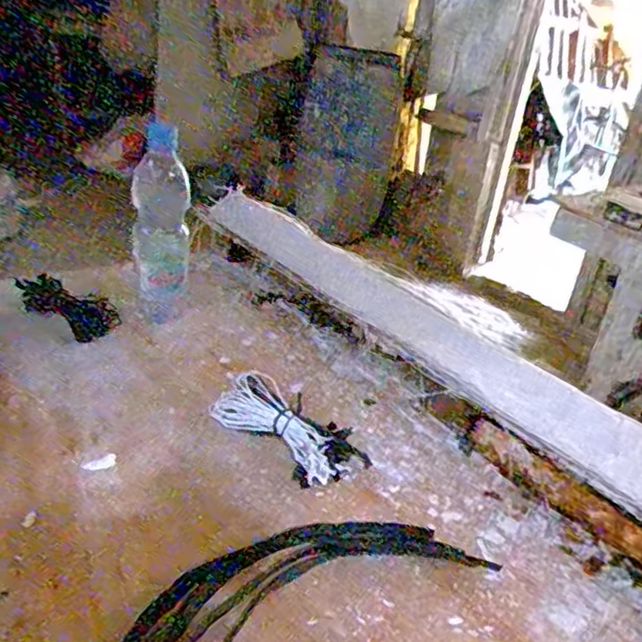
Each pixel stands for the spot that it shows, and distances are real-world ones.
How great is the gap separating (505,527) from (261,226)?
65.9 cm

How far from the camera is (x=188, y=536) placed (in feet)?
1.61

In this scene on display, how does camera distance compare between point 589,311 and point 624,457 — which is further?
point 589,311

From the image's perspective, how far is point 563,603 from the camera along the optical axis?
487mm

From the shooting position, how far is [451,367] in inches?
26.12

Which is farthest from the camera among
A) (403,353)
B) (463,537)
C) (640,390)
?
(640,390)

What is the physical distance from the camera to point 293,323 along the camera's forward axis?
31.93 inches

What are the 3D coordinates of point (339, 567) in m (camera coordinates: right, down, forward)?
(0.015, 0.194, 0.478)

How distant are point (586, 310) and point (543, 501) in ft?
3.55

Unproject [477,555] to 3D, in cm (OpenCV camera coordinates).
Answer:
(13.2, 19.8, 51.4)

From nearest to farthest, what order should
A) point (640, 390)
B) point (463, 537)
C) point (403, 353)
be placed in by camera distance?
1. point (463, 537)
2. point (403, 353)
3. point (640, 390)

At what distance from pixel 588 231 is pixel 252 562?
1.32 meters

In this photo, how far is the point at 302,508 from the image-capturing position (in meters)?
0.54

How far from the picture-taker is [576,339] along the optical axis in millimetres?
1576

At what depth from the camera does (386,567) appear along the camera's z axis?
487 millimetres

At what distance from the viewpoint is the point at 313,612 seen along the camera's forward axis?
44.4cm

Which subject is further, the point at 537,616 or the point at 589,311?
the point at 589,311

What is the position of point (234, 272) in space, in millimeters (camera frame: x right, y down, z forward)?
(-139, -79, 982)

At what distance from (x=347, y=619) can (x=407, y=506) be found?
0.428 ft

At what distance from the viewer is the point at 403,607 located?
1.511 feet

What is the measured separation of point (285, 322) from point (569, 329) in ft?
3.44

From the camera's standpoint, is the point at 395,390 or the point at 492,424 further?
the point at 395,390

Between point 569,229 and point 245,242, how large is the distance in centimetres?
92.4
